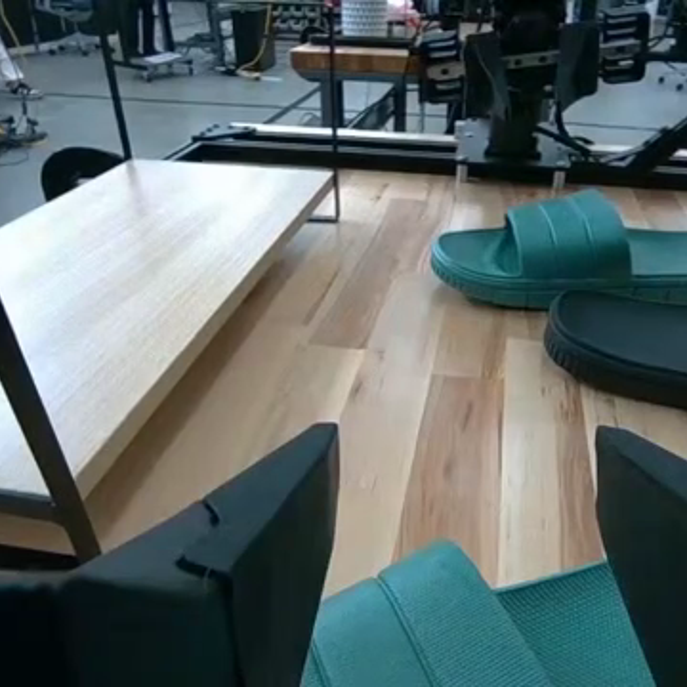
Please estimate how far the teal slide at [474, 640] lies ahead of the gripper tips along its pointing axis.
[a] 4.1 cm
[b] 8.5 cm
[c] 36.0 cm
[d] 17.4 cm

[a]

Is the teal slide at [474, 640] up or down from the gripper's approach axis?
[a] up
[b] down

[b]

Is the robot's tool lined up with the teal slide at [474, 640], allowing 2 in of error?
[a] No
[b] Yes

[a]

